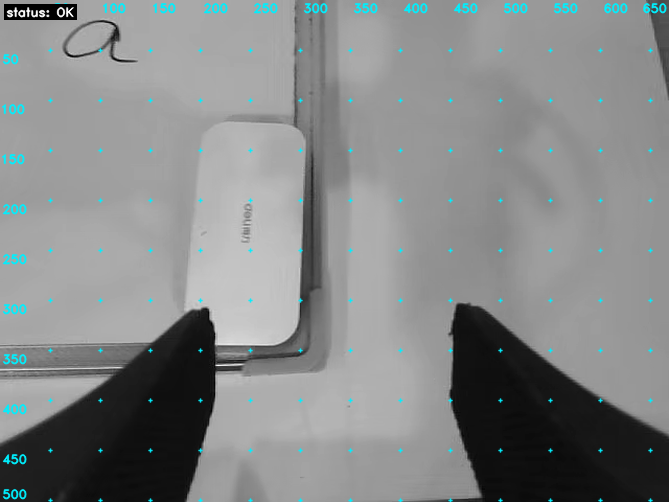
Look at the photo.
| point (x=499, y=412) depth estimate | 93 millimeters. |
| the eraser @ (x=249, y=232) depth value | 292 millimeters. |
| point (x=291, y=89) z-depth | 340 millimeters. |
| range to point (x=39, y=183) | 318 millimeters. |
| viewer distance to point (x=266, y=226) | 293 millimeters. |
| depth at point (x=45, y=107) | 330 millimeters. |
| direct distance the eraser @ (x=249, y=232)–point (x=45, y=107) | 163 millimeters. |
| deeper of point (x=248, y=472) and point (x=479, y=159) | Point (x=479, y=159). |
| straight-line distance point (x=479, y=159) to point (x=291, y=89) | 134 millimeters. |
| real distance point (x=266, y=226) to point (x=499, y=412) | 215 millimeters. |
